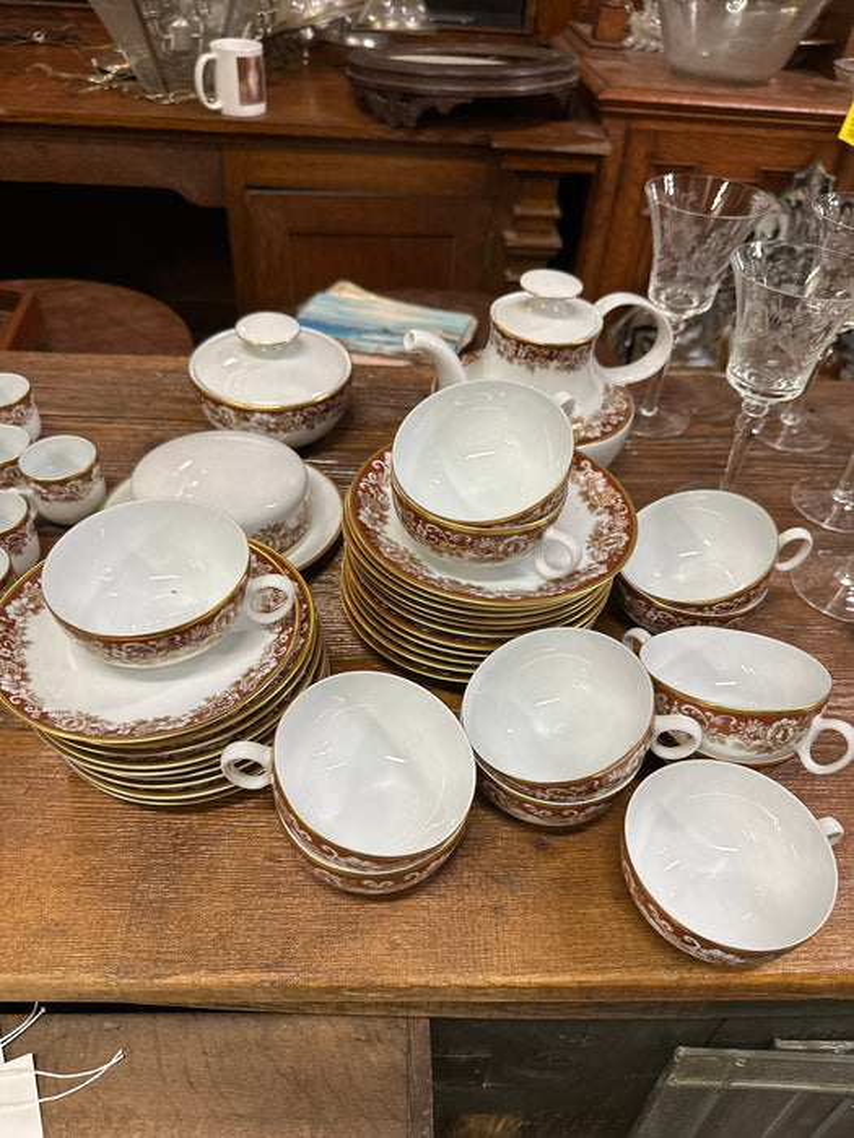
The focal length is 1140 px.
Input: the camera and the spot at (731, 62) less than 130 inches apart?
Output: yes
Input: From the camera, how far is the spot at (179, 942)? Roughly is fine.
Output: Its depth is about 58 centimetres.
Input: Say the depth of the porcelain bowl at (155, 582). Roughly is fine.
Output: I'd estimate 68 centimetres.
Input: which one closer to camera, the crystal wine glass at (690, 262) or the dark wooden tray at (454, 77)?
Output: Pretty sure it's the crystal wine glass.
